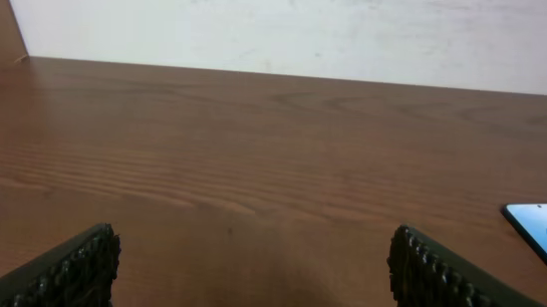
<question>How far are the fingers' ends from the phone? A rough figure will do. Say it as you would aloud.</question>
<answer>thirty-five centimetres</answer>
